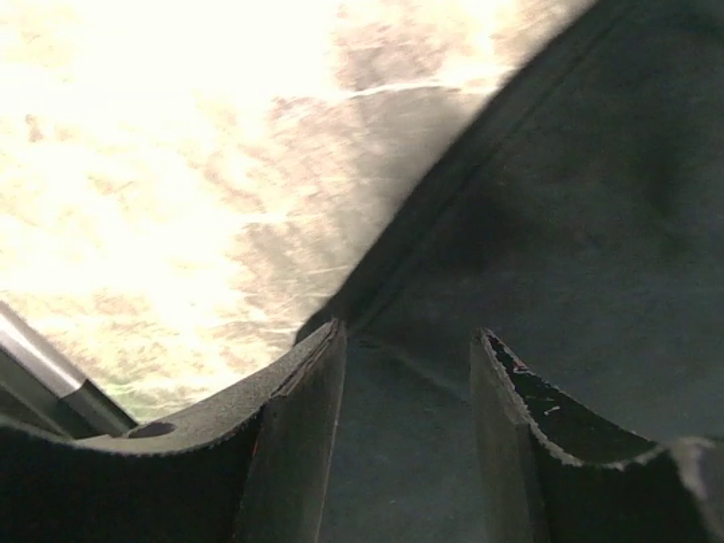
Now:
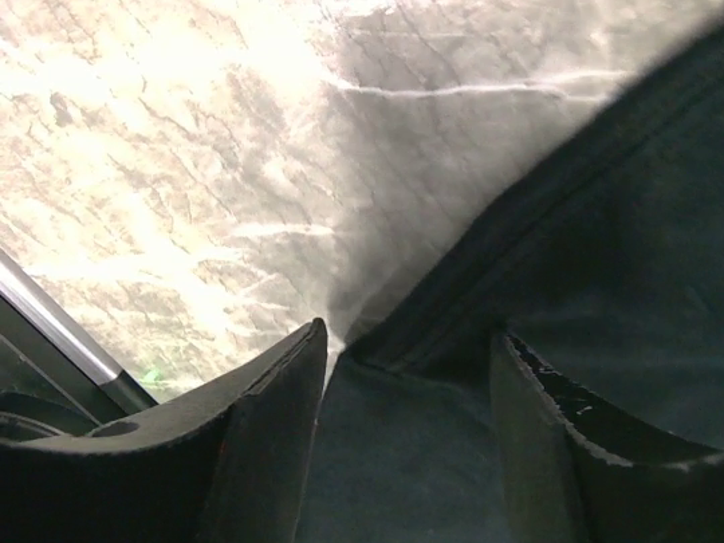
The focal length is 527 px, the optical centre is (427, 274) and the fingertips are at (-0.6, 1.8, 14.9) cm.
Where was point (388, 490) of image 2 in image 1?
[349, 463]
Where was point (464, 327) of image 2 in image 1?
[403, 295]
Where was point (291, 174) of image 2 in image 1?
[247, 170]
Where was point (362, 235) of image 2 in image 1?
[310, 218]
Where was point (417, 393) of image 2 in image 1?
[368, 360]
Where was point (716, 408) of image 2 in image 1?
[612, 339]
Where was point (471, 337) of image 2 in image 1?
[410, 304]
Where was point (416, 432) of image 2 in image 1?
[370, 399]
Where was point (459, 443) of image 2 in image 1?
[409, 405]
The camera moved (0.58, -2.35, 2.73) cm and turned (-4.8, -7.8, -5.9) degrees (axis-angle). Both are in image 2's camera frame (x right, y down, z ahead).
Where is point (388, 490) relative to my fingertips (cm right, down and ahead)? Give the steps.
In image 1: (349, 463)
Lens distortion: small
Without the rotation = (349, 463) rotated by (4.8, 7.8, 5.9) degrees = (406, 408)
Shift in y = 408 - 490 = -82 px
Pixels from centre = 408 - 274 = 134 px
Depth = (focal length × move down - pixels from centre × move ahead) / shift = (527 × (-2.35) - 134 × 2.73) / (-82) = (-1238.45 - 365.82) / (-82) = -1604.27 / (-82) = 19.6 cm
Right of the camera = (x - centre x) × depth / focal length = (388 - 427) × 19.6 / 527 = -1.5 cm
Down from the camera = (y - centre y) × depth / focal length = (490 - 274) × 19.6 / 527 = 8.0 cm
Offset = (right, down, depth) - fingertips = (-1.5, 8.0, 19.6) - (-0.6, 1.8, 14.9) = (-0.9, 6.2, 4.7) cm
Between the fingers? no
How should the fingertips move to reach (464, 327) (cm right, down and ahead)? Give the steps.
In image 1: (403, 295)
Lens distortion: small
Without the rotation = (403, 295) rotated by (4.8, 7.8, 5.9) degrees = (475, 252)
Shift in y = 252 - 327 = -75 px
Pixels from centre = 252 - 274 = -22 px
Depth = (focal length × move down - pixels from centre × move ahead) / shift = (527 × (-2.35) - (-22) × 2.73) / (-75) = (-1238.45 - (-60.06)) / (-75) = -1178.39 / (-75) = 15.7 cm
Right of the camera = (x - centre x) × depth / focal length = (464 - 427) × 15.7 / 527 = 1.1 cm
Down from the camera = (y - centre y) × depth / focal length = (327 - 274) × 15.7 / 527 = 1.6 cm
Offset = (right, down, depth) - fingertips = (1.1, 1.6, 15.7) - (-0.6, 1.8, 14.9) = (1.7, -0.2, 0.8) cm
Between the fingers? maybe
